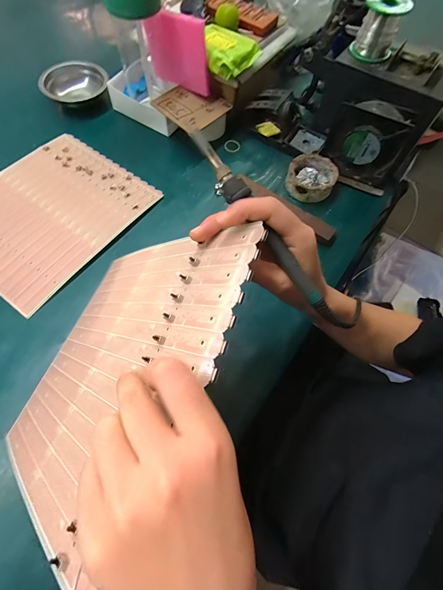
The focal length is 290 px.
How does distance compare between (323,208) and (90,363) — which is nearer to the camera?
(90,363)

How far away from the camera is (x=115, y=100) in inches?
22.80

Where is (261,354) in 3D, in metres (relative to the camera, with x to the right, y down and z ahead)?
(0.054, 0.080, 0.398)

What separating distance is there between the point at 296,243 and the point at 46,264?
37.5 cm

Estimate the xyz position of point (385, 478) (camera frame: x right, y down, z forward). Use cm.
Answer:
(13.8, 15.3, 25.0)

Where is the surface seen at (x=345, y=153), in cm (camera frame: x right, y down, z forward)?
(22.6, -25.9, 51.4)

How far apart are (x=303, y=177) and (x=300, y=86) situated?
0.389m

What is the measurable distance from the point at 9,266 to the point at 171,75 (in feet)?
1.508

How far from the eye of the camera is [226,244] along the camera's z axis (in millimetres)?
225

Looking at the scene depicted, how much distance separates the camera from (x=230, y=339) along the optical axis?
400 mm

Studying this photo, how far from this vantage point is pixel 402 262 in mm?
900

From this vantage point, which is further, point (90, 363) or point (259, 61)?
point (259, 61)

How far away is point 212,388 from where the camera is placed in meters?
0.385

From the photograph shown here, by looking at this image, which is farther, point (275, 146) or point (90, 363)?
point (275, 146)

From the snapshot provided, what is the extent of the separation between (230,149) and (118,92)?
0.821 ft

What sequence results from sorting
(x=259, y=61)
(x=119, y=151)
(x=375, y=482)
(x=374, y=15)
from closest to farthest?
1. (x=375, y=482)
2. (x=374, y=15)
3. (x=259, y=61)
4. (x=119, y=151)

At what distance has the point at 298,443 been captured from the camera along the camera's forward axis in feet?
1.490

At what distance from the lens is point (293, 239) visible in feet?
0.741

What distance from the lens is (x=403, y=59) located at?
440 mm

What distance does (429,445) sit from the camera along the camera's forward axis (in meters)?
0.235

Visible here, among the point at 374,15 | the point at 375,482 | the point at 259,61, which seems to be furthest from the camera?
the point at 259,61

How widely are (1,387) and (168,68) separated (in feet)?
1.977

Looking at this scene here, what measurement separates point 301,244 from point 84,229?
362 millimetres
